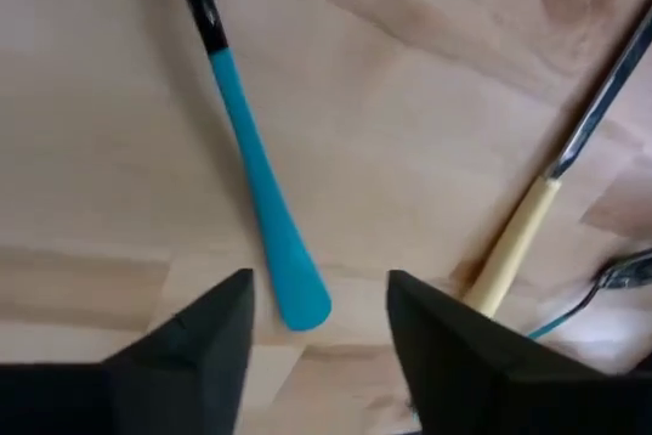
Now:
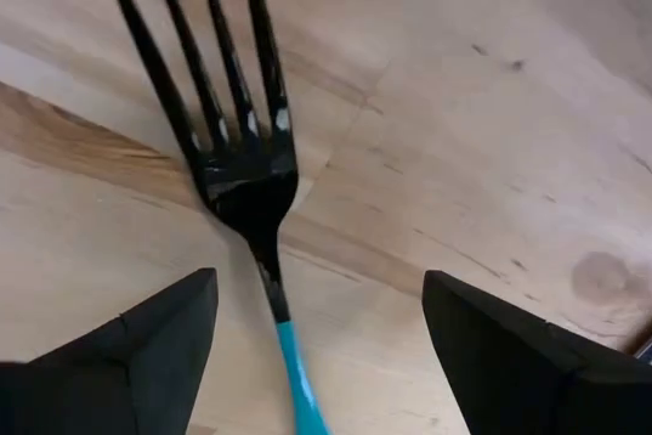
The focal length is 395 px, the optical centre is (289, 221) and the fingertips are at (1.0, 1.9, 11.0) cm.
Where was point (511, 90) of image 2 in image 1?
out of view
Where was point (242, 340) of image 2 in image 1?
[171, 113]
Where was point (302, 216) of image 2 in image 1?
out of view
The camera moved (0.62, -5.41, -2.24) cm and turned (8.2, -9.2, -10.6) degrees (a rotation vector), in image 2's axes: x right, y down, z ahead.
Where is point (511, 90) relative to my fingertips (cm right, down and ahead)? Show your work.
In image 1: out of view, so can't triangulate
Estimated depth ≈ 9.6 cm
Right of the camera = (x − centre x) × depth ÷ focal length = (511 − 289) × 9.6 ÷ 395 = 5.4 cm
Down from the camera = (y − centre y) × depth ÷ focal length = (90 − 221) × 9.6 ÷ 395 = -3.2 cm
Offset = (right, down, depth) − fingertips = (5.4, -3.2, 9.6) − (1.0, 1.9, 11.0) = (4.4, -5.1, -1.4) cm
Between the fingers? no
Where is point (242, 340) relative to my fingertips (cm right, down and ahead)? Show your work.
In image 1: (171, 113)
Lens distortion: small
Without the rotation = (171, 113) rotated by (-8.2, 9.2, 10.6) degrees = (255, 161)
Parallax in y = 161 − 340 = -179 px
Pixels from centre = 161 − 221 = -60 px
Depth = (focal length × move down − pixels from centre × move ahead) ÷ parallax = (395 × (-5.41) − (-60) × (-2.24)) ÷ (-179) = (-2136.95 − 134.4) ÷ (-179) = -2271.35 ÷ (-179) = 12.7 cm
Right of the camera = (x − centre x) × depth ÷ focal length = (242 − 289) × 12.7 ÷ 395 = -1.5 cm
Down from the camera = (y − centre y) × depth ÷ focal length = (340 − 221) × 12.7 ÷ 395 = 3.8 cm
Offset = (right, down, depth) − fingertips = (-1.5, 3.8, 12.7) − (1.0, 1.9, 11.0) = (-2.5, 1.9, 1.7) cm
Between the fingers? no
